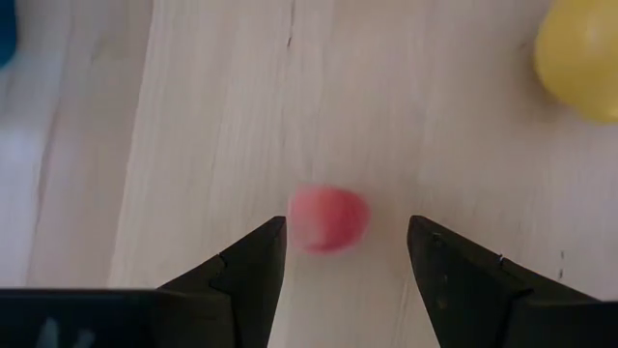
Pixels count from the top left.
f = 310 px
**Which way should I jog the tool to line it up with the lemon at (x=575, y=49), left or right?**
I'm going with right.

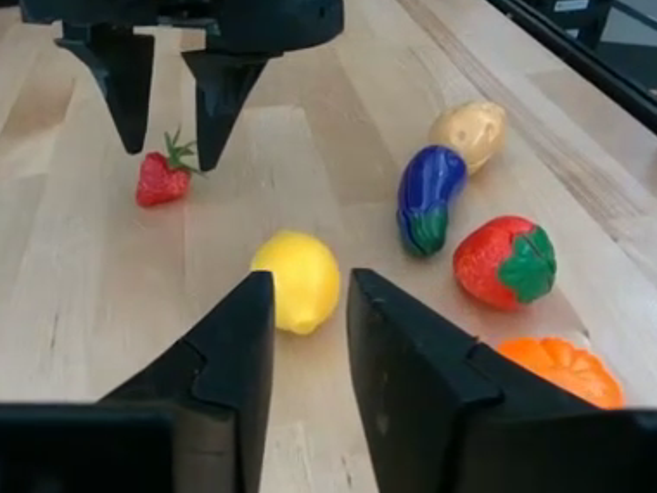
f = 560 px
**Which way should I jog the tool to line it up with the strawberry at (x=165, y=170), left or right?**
I'm going with left.

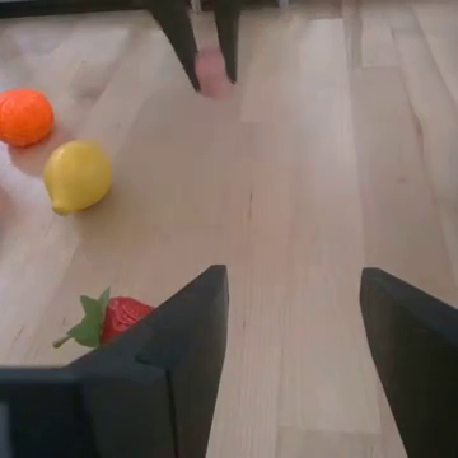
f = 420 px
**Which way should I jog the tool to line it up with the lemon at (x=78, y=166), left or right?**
I'm going with left.

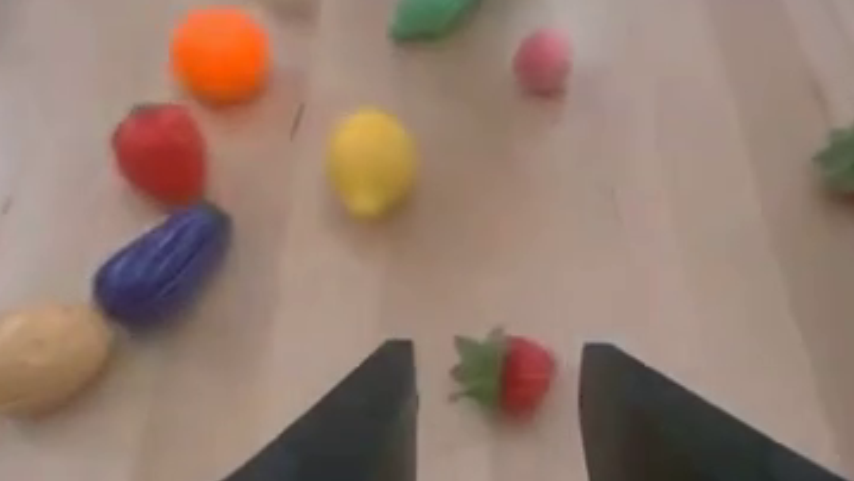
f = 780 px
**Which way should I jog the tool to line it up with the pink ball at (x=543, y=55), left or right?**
I'm going with right.

